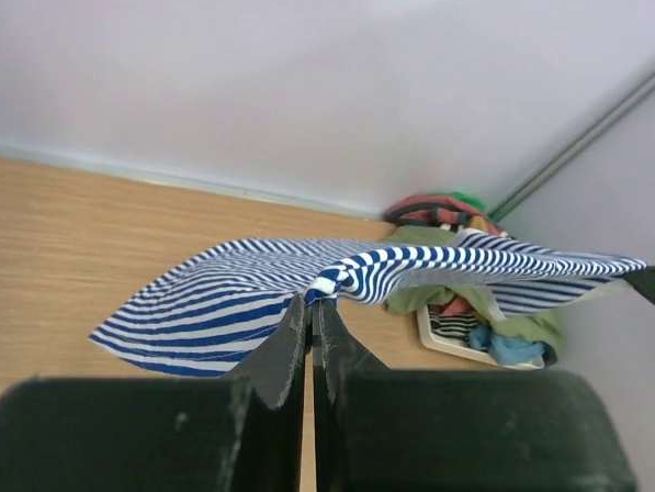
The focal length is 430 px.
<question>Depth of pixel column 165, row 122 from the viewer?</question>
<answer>708 millimetres</answer>
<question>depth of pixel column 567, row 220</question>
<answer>950 millimetres</answer>
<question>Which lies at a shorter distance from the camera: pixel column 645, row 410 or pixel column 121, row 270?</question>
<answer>Pixel column 121, row 270</answer>
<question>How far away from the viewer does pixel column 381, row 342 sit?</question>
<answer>791 millimetres</answer>
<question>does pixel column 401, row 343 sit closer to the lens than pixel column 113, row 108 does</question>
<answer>No</answer>
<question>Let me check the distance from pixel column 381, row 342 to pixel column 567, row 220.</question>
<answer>516 millimetres</answer>
